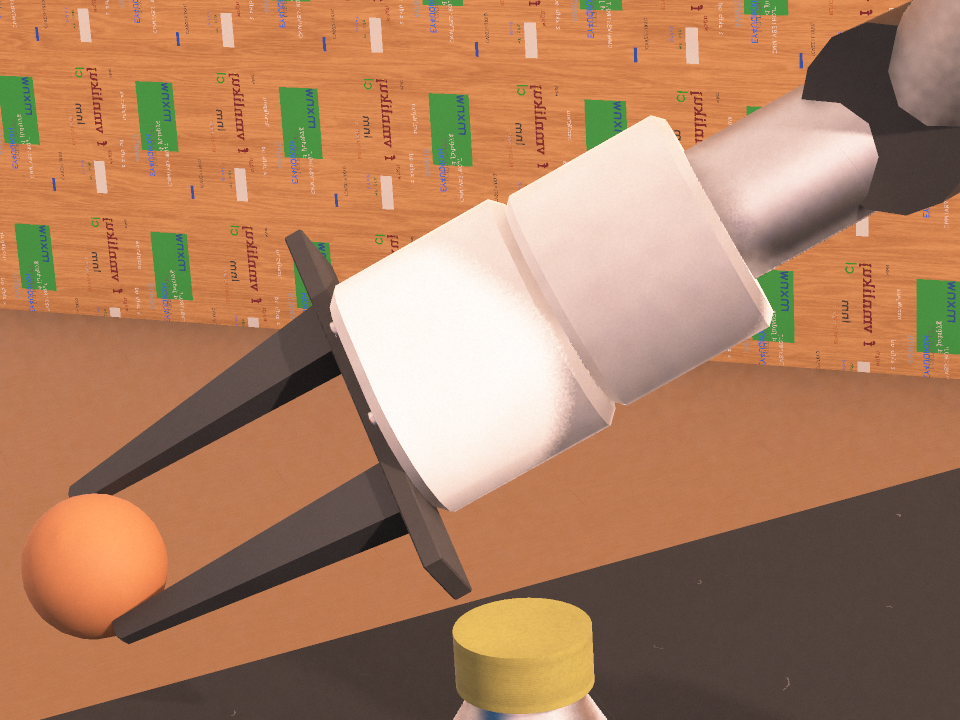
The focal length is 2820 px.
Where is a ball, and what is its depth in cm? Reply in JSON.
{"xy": [92, 564], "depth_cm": 80.9}
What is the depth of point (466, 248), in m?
0.80
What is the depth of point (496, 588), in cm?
286.3
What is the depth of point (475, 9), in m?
3.40
